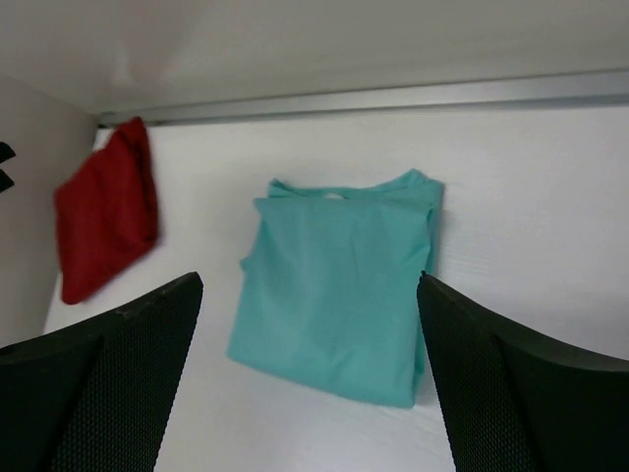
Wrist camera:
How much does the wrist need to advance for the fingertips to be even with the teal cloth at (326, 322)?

8.0 centimeters

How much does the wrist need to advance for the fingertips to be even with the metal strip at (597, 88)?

21.5 centimeters

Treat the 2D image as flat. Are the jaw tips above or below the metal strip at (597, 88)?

below

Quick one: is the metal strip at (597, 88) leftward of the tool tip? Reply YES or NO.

NO

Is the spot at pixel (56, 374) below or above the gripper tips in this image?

below

